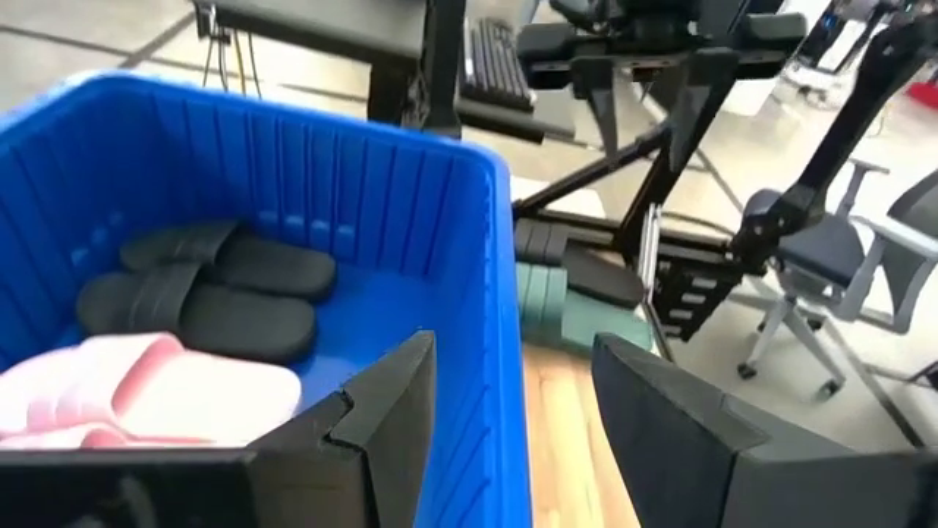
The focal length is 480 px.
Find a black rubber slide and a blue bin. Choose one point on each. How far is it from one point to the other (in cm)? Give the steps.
Black rubber slide: at (236, 323), depth ≈ 48.7 cm
Blue bin: at (138, 154), depth ≈ 50.2 cm
Difference across the image ≈ 21.1 cm
Depth difference = 50.2 − 48.7 = 1.5 cm
Distance = √(difference across the image² + depth difference²) = √(21.1² + 1.5²) = 21.2 cm
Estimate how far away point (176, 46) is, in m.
2.59
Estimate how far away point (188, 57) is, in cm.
252.9
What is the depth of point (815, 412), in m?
1.77
